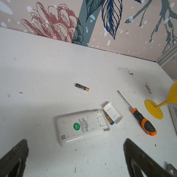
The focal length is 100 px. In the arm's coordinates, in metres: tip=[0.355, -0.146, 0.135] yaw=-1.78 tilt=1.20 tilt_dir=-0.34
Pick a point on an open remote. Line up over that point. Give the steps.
Open remote: pixel (78, 127)
Spot straight below the gripper: (52, 161)
Gap right in the image ≈ 0.045 m
Gap up in the image ≈ 0.057 m
Image right, in the arm's axes = (cos(yaw), sin(yaw)) = (cos(-1.78), sin(-1.78)) = (-0.208, -0.978)
Image up, in the arm's axes = (-sin(yaw), cos(yaw)) = (0.978, -0.208)
Move = gap right × image right + gap up × image up = 0.045 × (-0.208, -0.978) + 0.057 × (0.978, -0.208) = (0.046, -0.056) m
New position = tip + move = (0.355, -0.146) + (0.046, -0.056) = (0.401, -0.202) m
Distance to move = √(0.046² + (-0.056)²) = 0.072 m
Lined up before the move (within 0.02 m)? 0.072 ≥ 0.02, so no
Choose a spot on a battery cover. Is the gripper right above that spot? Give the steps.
Battery cover: pixel (112, 113)
Spot straight below the gripper: (52, 161)
Gap right in the image ≈ 0.160 m
Gap up in the image ≈ 0.113 m
Image right, in the arm's axes = (cos(yaw), sin(yaw)) = (cos(-1.78), sin(-1.78)) = (-0.208, -0.978)
Image up, in the arm's axes = (-sin(yaw), cos(yaw)) = (0.978, -0.208)
Move = gap right × image right + gap up × image up = 0.160 × (-0.208, -0.978) + 0.113 × (0.978, -0.208) = (0.077, -0.180) m
New position = tip + move = (0.355, -0.146) + (0.077, -0.180) = (0.432, -0.326) m
Distance to move = √(0.077² + (-0.180)²) = 0.196 m
Lined up (within 0.02 m)? 0.196 ≥ 0.02, so no
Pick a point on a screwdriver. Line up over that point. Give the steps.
Screwdriver: pixel (143, 124)
Spot straight below the gripper: (52, 161)
Gap right in the image ≈ 0.250 m
Gap up in the image ≈ 0.088 m
Image right, in the arm's axes = (cos(yaw), sin(yaw)) = (cos(-1.78), sin(-1.78)) = (-0.208, -0.978)
Image up, in the arm's axes = (-sin(yaw), cos(yaw)) = (0.978, -0.208)
Move = gap right × image right + gap up × image up = 0.250 × (-0.208, -0.978) + 0.088 × (0.978, -0.208) = (0.034, -0.263) m
New position = tip + move = (0.355, -0.146) + (0.034, -0.263) = (0.389, -0.409) m
Distance to move = √(0.034² + (-0.263)²) = 0.265 m
Lined up before the move (within 0.02 m)? 0.265 ≥ 0.02, so no
